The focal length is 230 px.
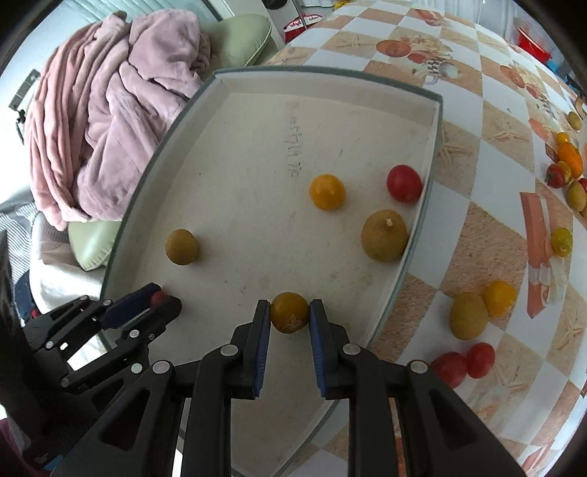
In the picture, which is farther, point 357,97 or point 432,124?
point 357,97

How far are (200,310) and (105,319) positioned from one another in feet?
0.251

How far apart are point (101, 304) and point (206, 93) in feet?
0.696

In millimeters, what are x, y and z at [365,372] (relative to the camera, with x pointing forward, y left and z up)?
(64, -26, -40)

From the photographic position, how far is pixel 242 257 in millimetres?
150

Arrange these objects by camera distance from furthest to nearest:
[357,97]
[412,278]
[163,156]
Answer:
[163,156]
[357,97]
[412,278]

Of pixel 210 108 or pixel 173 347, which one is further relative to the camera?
pixel 210 108

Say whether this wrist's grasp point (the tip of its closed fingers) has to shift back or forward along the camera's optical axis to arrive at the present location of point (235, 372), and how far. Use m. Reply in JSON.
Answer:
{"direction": "back", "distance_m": 0.060}

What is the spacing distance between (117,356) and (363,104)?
0.243m

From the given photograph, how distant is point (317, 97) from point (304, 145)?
57mm

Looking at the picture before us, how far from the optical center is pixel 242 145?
6.73 inches

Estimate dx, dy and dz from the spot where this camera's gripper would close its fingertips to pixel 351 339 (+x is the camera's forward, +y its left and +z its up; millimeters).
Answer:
(-8, -36, -15)

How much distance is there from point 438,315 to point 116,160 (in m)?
0.565

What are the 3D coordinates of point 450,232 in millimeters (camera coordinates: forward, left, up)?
(115, -103, 12)

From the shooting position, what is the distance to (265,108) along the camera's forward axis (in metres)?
0.174

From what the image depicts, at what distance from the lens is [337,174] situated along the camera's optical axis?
5.56 inches

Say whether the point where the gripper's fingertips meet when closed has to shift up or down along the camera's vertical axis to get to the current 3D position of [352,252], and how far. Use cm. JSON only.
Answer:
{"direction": "up", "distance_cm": 3.5}

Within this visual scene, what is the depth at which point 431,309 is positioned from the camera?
0.111 metres

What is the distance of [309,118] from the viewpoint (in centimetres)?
15.7

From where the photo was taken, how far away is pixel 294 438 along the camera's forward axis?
0.380 feet

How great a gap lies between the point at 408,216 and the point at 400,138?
6.2 centimetres

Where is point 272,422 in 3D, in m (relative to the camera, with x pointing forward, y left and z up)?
(0.123, 0.011, -0.119)

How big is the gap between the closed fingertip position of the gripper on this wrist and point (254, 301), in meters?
0.026

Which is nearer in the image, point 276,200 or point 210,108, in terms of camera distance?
point 276,200

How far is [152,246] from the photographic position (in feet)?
0.602

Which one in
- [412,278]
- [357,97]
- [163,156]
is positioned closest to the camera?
[412,278]

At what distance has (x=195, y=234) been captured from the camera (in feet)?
0.549
